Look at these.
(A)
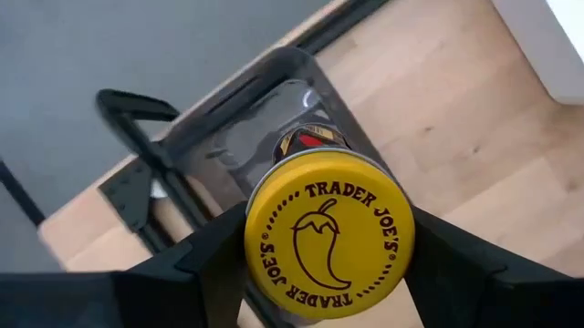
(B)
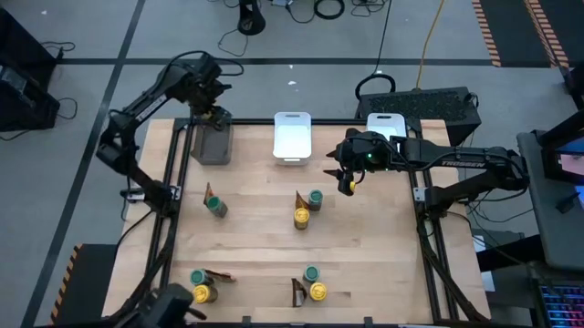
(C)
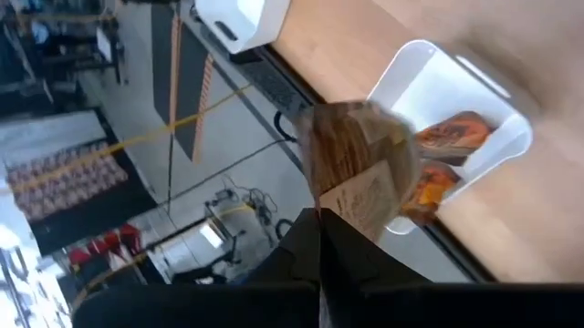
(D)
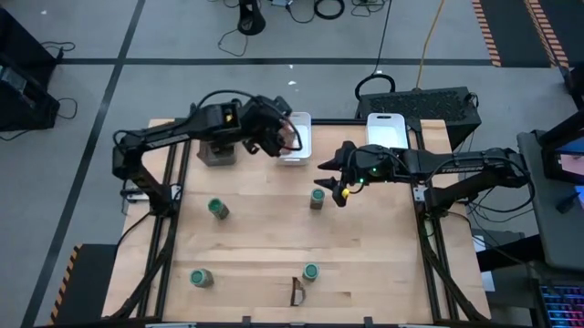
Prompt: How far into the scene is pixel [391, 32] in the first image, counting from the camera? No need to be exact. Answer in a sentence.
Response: Looking through the camera, pixel [391, 32] in the first image is about 0.28 m away.

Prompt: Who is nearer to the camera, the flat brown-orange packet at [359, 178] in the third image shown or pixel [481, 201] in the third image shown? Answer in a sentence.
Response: Of the flat brown-orange packet at [359, 178] in the third image shown and pixel [481, 201] in the third image shown, the shallower in depth is the flat brown-orange packet at [359, 178] in the third image shown.

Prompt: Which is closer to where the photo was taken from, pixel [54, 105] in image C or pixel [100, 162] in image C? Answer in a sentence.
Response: Looking at pixel [54, 105] in image C and pixel [100, 162] in image C, what sits nearer the lens is pixel [54, 105] in image C.

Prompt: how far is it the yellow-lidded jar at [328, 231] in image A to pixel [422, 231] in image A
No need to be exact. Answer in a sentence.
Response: The straight-line distance between the yellow-lidded jar at [328, 231] in image A and pixel [422, 231] in image A is 0.03 m.

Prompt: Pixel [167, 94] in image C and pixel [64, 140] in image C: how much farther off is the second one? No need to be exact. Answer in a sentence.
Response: From the viewpoint, pixel [64, 140] in image C is farther than pixel [167, 94] in image C by approximately 1.54 m.

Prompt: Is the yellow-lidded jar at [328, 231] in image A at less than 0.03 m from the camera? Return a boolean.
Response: false

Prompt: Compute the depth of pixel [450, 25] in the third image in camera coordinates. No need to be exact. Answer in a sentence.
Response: Relative to the camera, pixel [450, 25] in the third image sits at a depth of 0.31 m.

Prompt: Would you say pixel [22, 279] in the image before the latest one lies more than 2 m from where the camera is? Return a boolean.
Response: true

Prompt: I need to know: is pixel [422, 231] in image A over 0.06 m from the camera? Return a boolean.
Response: true

